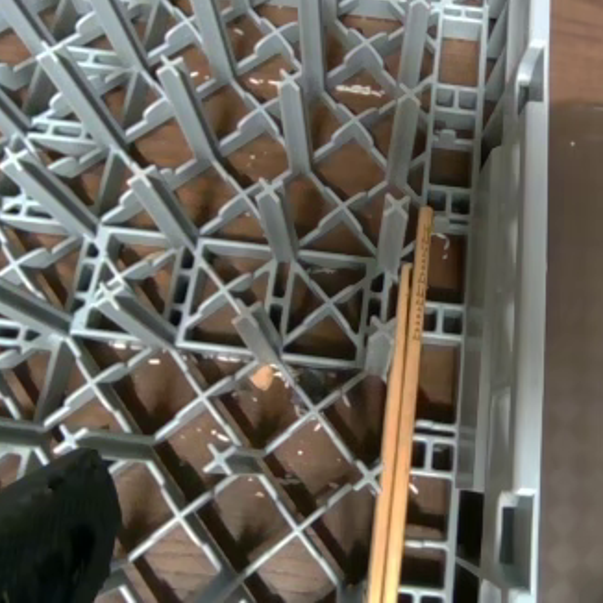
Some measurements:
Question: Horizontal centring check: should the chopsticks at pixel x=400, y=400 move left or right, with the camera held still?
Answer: left

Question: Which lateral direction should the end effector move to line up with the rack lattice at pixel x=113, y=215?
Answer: left

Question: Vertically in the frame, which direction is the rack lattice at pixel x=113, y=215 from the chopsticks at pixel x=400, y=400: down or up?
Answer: up

